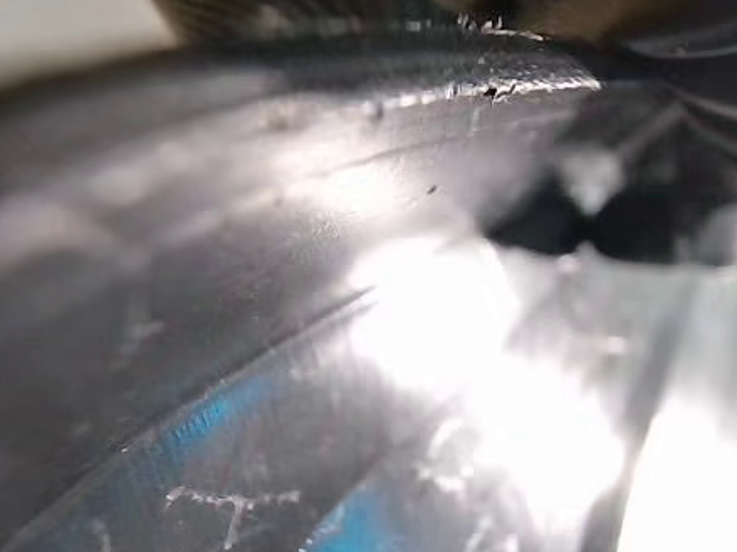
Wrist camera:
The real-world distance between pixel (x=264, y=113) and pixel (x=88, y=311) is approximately 1.3 inches.
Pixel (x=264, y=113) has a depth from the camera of 2.5 inches.
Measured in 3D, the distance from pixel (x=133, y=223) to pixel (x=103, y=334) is 0.6 inches.
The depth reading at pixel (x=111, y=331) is 2.6 inches.
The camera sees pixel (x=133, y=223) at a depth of 2.5 inches.
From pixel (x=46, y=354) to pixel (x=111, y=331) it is 0.9 inches.
